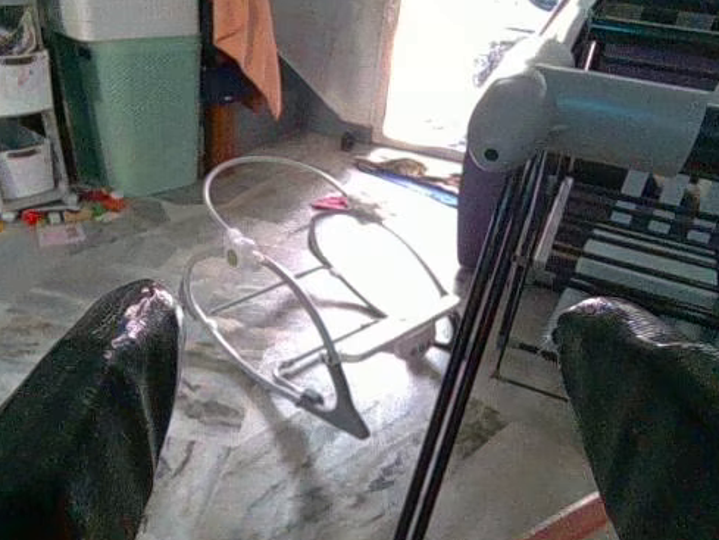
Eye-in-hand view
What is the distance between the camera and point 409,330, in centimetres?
~119.8 centimetres
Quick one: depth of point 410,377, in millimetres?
~1365 millimetres
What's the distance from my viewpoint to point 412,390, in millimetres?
~1325 millimetres
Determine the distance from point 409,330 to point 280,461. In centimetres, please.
~35.7 centimetres
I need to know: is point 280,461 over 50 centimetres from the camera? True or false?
true
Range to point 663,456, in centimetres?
~7.6 centimetres
